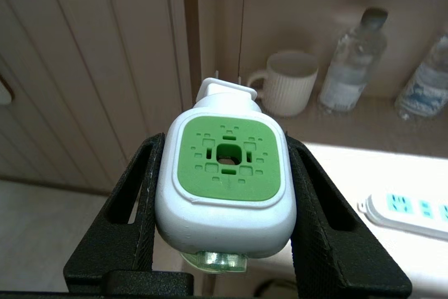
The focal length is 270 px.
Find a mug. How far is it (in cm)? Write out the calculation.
Position in the image: (289, 89)
Edges: (255, 72), (311, 91)
Size in the image = √((311 - 255)² + (91 - 72)²) = 59 px
Physical size ≈ 10.9 cm
Distance from the camera = focal length · physical size / size in the image = 270 · 10.9 / 59 = 49.9 cm
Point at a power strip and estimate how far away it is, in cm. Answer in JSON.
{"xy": [413, 209], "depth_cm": 37.3}
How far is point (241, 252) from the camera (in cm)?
8.9
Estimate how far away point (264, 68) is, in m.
0.562
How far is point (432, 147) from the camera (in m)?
0.470
